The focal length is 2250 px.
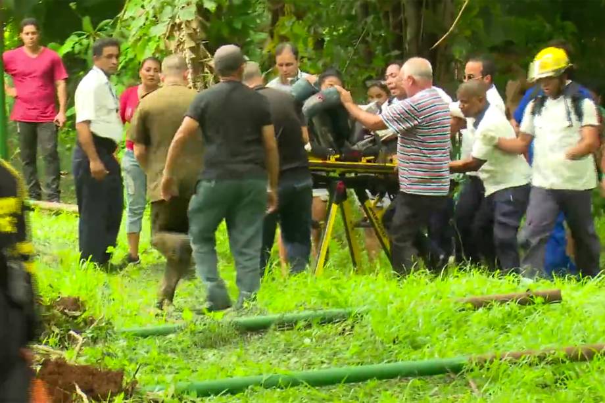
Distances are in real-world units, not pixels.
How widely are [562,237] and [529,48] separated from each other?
11.0 feet

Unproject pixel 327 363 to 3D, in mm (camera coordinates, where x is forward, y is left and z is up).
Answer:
(12125, -133, -875)

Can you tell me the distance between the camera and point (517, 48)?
2052 centimetres

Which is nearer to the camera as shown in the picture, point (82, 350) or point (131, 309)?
point (82, 350)

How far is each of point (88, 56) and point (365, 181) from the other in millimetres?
5596

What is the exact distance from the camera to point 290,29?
2461 centimetres

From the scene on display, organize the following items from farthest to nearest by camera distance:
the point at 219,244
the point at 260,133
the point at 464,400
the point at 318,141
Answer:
the point at 219,244 > the point at 318,141 > the point at 260,133 > the point at 464,400

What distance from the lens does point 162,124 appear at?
15219 millimetres

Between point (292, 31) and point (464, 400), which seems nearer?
point (464, 400)

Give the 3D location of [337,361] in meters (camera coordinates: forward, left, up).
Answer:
(12.21, -0.19, -0.87)

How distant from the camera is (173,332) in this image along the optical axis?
13125 millimetres

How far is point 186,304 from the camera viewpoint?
50.9 ft

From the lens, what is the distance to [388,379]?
37.6 ft

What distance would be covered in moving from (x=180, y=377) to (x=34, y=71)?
13.1 meters

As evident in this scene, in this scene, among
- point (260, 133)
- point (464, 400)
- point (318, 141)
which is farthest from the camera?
point (318, 141)

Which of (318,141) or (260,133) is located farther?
(318,141)

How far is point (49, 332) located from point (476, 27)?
8.42 m

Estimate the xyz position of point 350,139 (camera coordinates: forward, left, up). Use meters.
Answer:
(17.87, -0.38, 0.50)

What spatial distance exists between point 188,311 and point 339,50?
39.3 ft

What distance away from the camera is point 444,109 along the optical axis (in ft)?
52.6

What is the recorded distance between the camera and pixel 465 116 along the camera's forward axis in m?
17.2

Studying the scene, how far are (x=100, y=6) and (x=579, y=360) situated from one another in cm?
529

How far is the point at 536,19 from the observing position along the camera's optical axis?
18.1 metres
